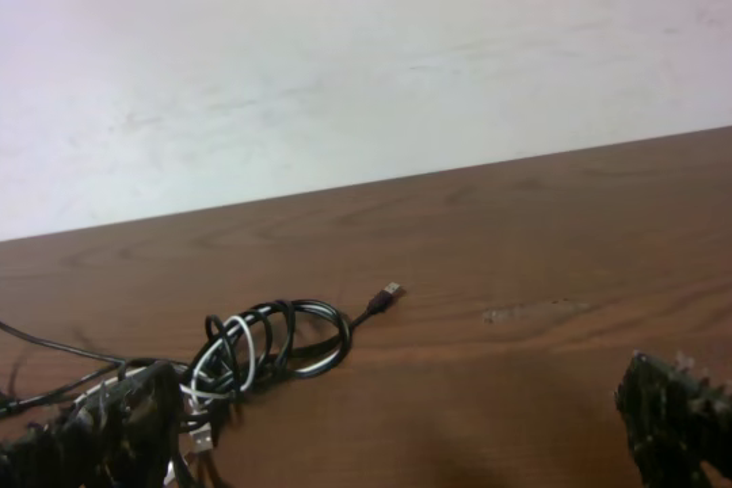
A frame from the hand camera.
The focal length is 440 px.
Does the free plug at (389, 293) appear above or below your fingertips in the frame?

above

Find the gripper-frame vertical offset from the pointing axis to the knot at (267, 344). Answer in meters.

0.147 m down

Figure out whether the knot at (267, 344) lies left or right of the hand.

left

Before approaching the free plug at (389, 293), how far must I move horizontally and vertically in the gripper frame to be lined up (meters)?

0.004 m left, 0.134 m down

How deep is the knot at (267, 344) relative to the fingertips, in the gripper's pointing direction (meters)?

0.209 m

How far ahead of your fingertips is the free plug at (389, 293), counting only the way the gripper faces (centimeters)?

26.8 cm

